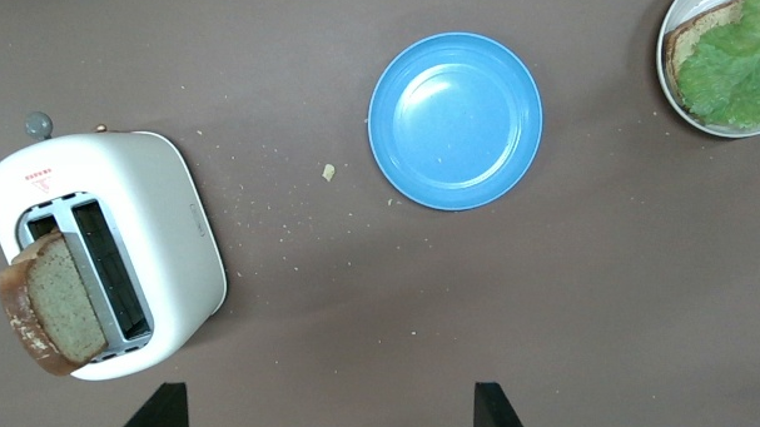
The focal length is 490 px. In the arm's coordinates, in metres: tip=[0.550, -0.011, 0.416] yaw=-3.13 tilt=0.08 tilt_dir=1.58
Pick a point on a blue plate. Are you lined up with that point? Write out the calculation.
Blue plate: pixel (455, 117)
Where the gripper would land: (354, 203)
Gap right in the picture ≈ 0.119 m
Gap up in the picture ≈ 0.100 m
Picture right, in the arm's axes = (cos(yaw), sin(yaw)) = (cos(-3.13), sin(-3.13)) = (-1.000, -0.012)
Picture up, in the arm's axes = (-sin(yaw), cos(yaw)) = (0.012, -1.000)
Move = gap right × picture right + gap up × picture up = 0.119 × (-1.000, -0.012) + 0.100 × (0.012, -1.000) = (-0.118, -0.101) m
Goal = tip + move = (0.550, -0.011) + (-0.118, -0.101) = (0.432, -0.112) m
Distance to move = √((-0.118)² + (-0.101)²) = 0.155 m
Lined up (within 0.02 m)? 0.155 ≥ 0.02, so no
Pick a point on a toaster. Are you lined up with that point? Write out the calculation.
Toaster: pixel (115, 190)
Where the gripper would land: (354, 203)
Gap right in the picture ≈ -0.202 m
Gap up in the picture ≈ 0.040 m
Picture right, in the arm's axes = (cos(yaw), sin(yaw)) = (cos(-3.13), sin(-3.13)) = (-1.000, -0.012)
Picture up, in the arm's axes = (-sin(yaw), cos(yaw)) = (0.012, -1.000)
Move = gap right × picture right + gap up × picture up = -0.202 × (-1.000, -0.012) + 0.040 × (0.012, -1.000) = (0.202, -0.038) m
Goal = tip + move = (0.550, -0.011) + (0.202, -0.038) = (0.752, -0.049) m
Distance to move = √(0.202² + (-0.038)²) = 0.206 m
Lined up (within 0.02 m)? 0.206 ≥ 0.02, so no
